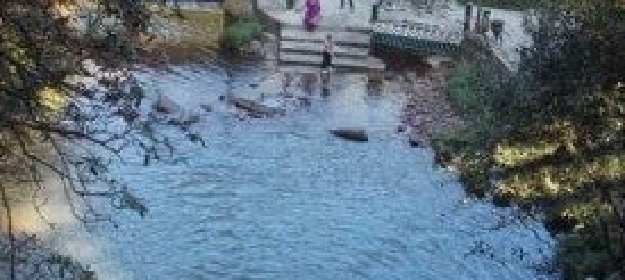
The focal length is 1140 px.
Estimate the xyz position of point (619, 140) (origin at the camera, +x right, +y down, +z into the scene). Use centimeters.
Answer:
(258, 0, 961)

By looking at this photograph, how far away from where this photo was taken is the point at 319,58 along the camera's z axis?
29.9 metres

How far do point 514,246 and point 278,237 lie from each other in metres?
3.71

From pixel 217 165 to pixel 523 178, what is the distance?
11.4 meters

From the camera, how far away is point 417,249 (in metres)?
17.5

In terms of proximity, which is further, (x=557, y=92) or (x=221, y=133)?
(x=221, y=133)

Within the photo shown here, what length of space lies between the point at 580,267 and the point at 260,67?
1474cm

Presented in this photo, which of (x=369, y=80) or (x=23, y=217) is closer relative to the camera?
(x=23, y=217)

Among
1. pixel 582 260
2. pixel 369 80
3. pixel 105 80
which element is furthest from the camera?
pixel 369 80

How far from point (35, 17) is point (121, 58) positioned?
0.89 metres

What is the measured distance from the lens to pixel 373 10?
105 ft

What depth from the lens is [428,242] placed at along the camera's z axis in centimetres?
1777

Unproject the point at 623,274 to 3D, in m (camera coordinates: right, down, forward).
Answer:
(3.12, 1.34, 11.43)

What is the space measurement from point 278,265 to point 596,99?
774cm

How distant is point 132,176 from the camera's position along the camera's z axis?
19628 mm

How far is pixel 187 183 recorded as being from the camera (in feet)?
64.5

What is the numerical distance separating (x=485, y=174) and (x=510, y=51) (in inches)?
682

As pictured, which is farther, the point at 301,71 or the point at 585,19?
the point at 301,71

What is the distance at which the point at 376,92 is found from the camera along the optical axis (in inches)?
1101

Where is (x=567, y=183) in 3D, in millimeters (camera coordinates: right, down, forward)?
(2232, 380, 10010)

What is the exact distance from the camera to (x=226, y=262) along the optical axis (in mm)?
16335

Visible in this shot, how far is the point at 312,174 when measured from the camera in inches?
830

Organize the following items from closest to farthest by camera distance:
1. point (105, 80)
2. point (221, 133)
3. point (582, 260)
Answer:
point (105, 80) < point (582, 260) < point (221, 133)
